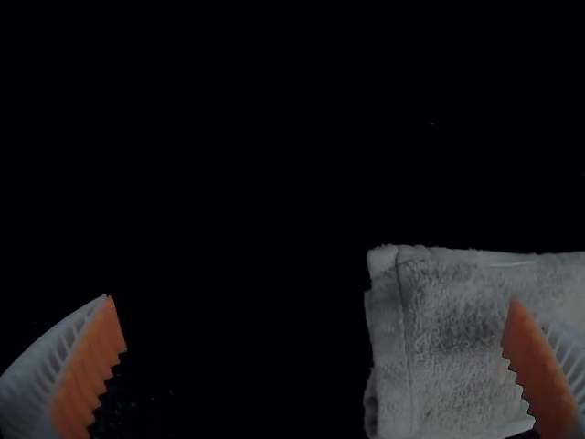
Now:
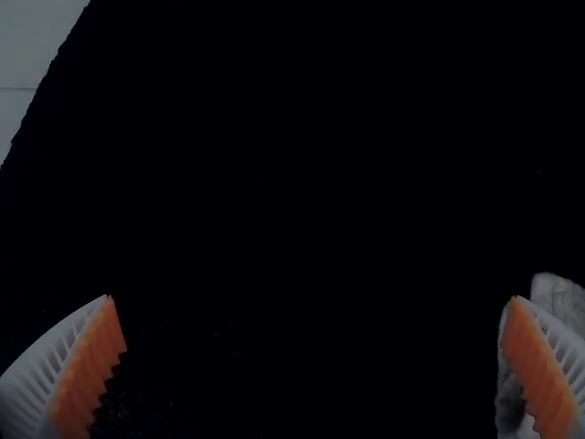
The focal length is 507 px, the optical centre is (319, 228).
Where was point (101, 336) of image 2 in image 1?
on the gripper
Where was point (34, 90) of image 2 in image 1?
out of view
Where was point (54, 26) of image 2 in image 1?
out of view
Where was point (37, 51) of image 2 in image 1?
out of view
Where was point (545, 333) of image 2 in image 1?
on the gripper
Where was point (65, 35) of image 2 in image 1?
out of view
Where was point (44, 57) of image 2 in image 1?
out of view
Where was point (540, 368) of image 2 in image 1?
on the gripper
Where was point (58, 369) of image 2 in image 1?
on the gripper
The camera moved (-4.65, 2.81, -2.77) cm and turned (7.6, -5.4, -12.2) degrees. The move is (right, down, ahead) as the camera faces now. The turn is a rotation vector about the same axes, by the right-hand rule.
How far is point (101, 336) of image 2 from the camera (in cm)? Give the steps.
Match in image 1: it moves with the camera, so can't triangulate
Estimated depth ≈ 11.1 cm
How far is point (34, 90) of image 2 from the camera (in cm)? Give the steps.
Match in image 1: out of view, so can't triangulate
Estimated depth ≈ 26.8 cm
